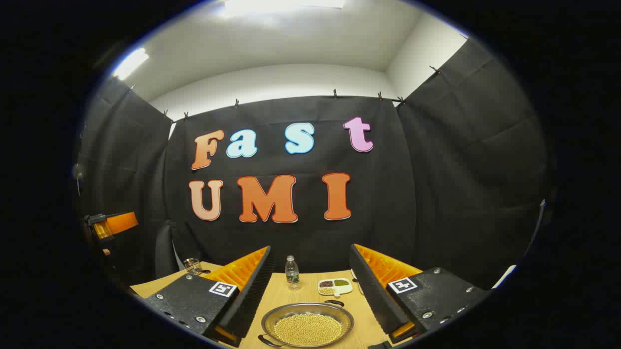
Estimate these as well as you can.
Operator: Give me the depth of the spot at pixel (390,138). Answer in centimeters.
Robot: About 102.0 cm.
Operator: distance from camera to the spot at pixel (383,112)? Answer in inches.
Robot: That's 44.0 in.
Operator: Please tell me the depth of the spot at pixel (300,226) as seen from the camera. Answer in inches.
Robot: Roughly 33.3 in.
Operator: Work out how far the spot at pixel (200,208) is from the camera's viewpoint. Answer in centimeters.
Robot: Estimated at 83.2 cm.
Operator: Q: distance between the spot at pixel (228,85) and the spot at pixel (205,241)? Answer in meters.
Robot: Close to 2.299 m.
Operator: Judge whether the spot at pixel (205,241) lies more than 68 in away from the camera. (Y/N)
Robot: N.
